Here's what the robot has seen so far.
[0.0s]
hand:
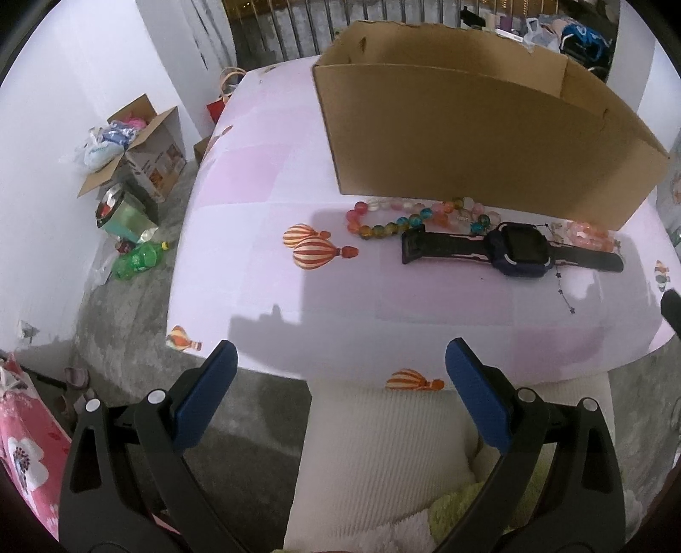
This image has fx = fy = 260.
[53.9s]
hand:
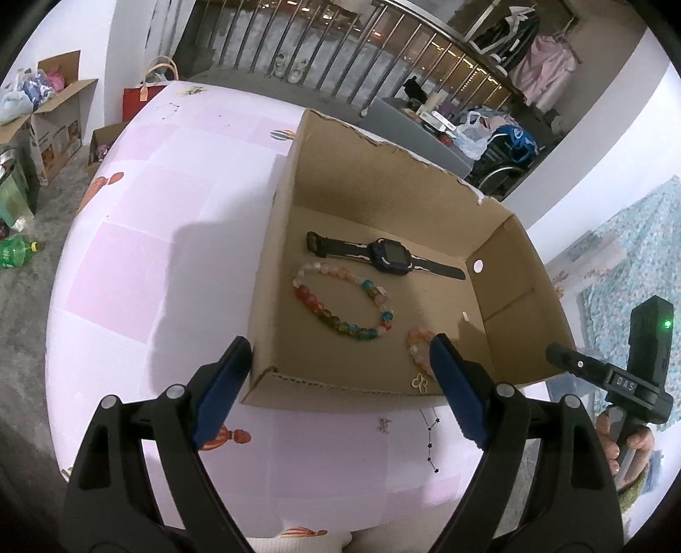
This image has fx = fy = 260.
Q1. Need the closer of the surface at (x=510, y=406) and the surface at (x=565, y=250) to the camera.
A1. surface at (x=510, y=406)

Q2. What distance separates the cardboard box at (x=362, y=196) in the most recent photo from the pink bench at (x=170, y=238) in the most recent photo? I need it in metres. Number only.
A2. 0.204

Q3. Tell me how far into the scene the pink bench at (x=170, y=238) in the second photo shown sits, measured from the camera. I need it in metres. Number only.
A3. 0.197

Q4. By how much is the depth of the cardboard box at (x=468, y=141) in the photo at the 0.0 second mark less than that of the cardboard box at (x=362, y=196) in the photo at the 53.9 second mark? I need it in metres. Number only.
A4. 0.144

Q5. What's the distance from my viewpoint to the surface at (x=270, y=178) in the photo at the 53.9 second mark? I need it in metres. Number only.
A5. 0.294

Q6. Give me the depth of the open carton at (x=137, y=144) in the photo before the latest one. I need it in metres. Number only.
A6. 0.710

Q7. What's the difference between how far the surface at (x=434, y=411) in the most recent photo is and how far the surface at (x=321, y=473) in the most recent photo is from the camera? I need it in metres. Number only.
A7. 0.068

